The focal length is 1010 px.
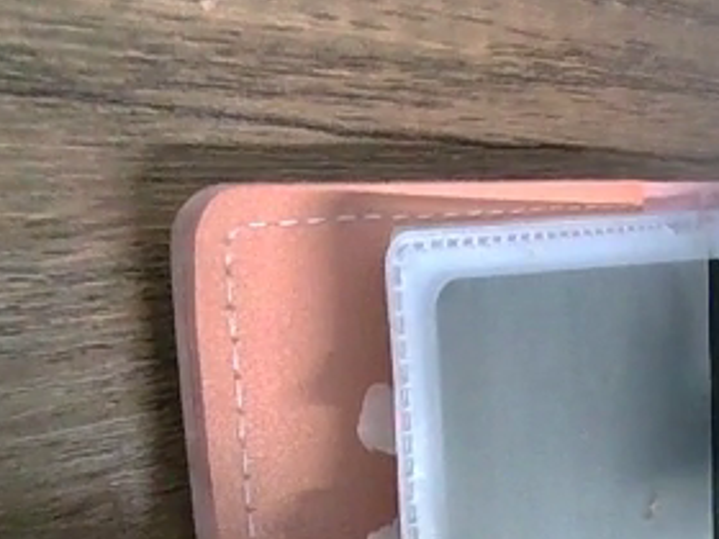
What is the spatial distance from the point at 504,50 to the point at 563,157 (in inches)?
0.58

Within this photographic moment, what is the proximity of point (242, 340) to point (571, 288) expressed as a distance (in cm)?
3.5

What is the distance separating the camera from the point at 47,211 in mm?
86

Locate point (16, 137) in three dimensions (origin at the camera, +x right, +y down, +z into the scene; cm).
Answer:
(-2.6, -1.0, 8.5)

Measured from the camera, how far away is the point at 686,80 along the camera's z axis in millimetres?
138

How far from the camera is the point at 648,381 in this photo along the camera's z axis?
0.366 ft

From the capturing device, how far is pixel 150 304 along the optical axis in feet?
0.297

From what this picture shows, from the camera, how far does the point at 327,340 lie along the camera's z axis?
0.092 metres

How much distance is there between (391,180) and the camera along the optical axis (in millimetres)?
107

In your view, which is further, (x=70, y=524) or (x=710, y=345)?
(x=710, y=345)

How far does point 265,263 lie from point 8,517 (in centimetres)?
2.9

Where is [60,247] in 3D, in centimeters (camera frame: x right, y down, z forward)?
(-2.3, -0.1, 8.7)

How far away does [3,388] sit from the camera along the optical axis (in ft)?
0.273

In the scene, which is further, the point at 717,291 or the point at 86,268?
the point at 717,291

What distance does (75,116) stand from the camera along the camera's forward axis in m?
0.088

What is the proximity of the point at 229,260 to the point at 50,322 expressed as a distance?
15 mm

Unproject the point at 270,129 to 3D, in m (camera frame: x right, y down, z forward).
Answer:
(-0.008, -0.013, 0.099)

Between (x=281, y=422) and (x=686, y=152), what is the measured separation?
7.7 centimetres

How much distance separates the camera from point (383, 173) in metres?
0.106

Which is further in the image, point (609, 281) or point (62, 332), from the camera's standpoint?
point (609, 281)
